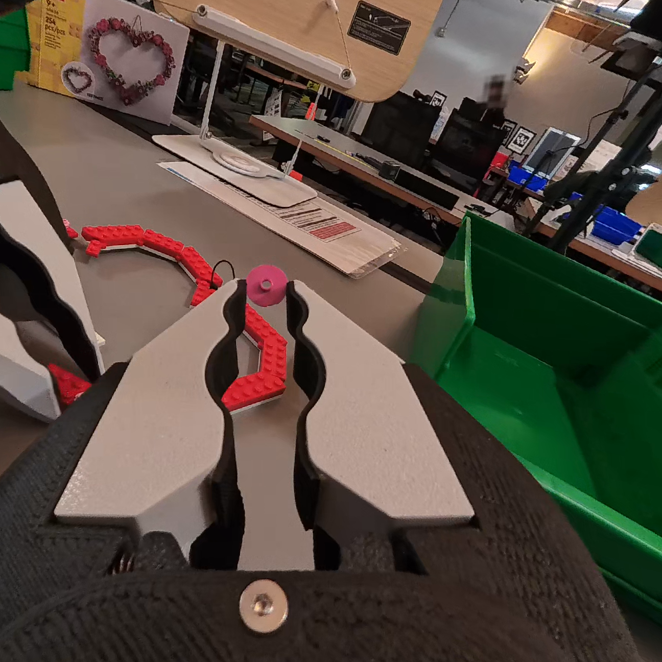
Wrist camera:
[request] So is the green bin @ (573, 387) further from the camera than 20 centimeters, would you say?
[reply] yes
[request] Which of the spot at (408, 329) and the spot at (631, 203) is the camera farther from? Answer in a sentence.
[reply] Given the spot at (408, 329) and the spot at (631, 203), the farther one from the lens is the spot at (631, 203).
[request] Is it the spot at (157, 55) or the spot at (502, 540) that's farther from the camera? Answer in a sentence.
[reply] From the camera's viewpoint, the farther of the spot at (157, 55) and the spot at (502, 540) is the spot at (157, 55).
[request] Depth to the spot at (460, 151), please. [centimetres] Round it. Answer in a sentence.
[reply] Along the camera's viewing axis, the spot at (460, 151) is 329 centimeters out.
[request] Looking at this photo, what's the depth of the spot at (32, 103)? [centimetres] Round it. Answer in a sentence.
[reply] From the viewpoint of this photo, the spot at (32, 103) is 46 centimeters away.
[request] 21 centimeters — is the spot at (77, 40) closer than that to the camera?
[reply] no
